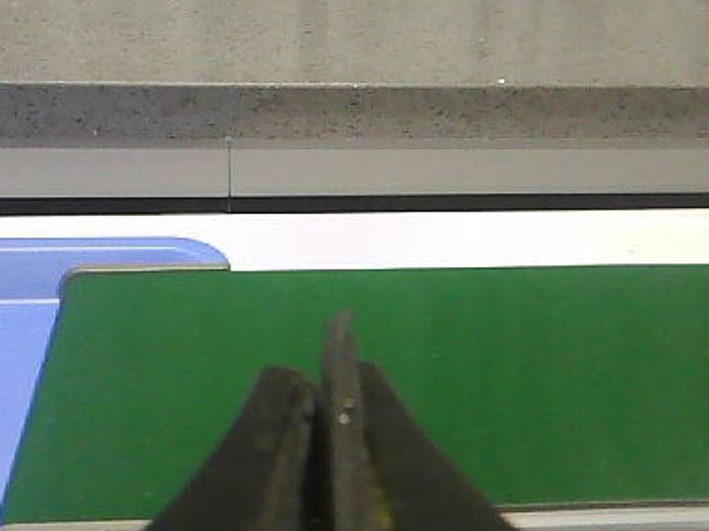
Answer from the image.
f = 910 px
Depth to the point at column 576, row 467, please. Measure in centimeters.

approximately 34.0 cm

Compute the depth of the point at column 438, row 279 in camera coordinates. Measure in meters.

approximately 0.436 m

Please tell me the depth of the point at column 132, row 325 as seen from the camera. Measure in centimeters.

approximately 39.2 cm

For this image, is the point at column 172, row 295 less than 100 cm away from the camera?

yes

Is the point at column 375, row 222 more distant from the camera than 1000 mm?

no

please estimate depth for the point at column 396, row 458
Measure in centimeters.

approximately 8.8 cm

